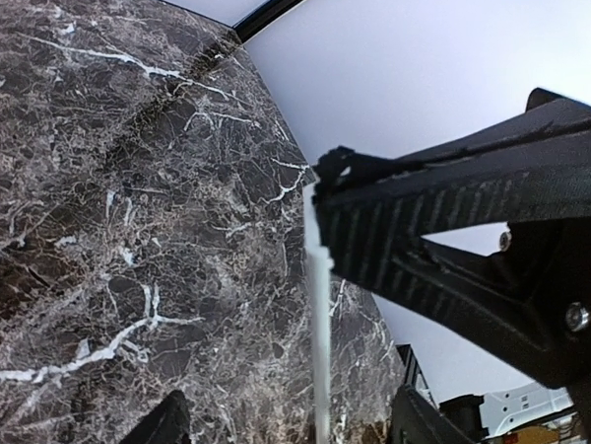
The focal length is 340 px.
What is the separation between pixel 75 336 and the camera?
159 millimetres

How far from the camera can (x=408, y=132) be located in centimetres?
55.9

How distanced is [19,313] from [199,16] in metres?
0.49

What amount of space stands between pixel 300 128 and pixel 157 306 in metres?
0.48

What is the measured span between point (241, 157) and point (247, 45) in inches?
14.56

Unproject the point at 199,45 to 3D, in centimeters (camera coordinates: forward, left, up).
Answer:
(41.8, 13.3, 24.8)

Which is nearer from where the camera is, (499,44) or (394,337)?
(499,44)

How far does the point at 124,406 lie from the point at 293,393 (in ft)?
0.57

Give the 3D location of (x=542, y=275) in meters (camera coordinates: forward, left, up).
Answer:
(0.071, -0.064, -0.013)

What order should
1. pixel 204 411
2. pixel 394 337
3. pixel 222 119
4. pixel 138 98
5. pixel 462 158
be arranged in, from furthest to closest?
pixel 394 337
pixel 222 119
pixel 138 98
pixel 204 411
pixel 462 158

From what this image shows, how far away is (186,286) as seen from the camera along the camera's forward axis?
0.820ft

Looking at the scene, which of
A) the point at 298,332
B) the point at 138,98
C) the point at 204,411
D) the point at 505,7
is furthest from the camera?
the point at 505,7

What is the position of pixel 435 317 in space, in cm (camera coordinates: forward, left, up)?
(7.0, -3.2, -2.1)

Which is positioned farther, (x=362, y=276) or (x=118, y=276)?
(x=118, y=276)

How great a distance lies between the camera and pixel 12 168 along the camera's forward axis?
159 millimetres

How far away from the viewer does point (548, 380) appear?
0.212 feet

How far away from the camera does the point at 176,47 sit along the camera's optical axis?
36.8cm

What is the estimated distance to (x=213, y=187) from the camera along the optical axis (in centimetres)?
32.6

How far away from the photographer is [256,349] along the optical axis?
284 mm

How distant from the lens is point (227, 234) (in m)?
0.32

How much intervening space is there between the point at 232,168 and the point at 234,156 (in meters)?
0.02

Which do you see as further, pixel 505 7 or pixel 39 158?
pixel 505 7

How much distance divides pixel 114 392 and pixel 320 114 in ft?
1.83
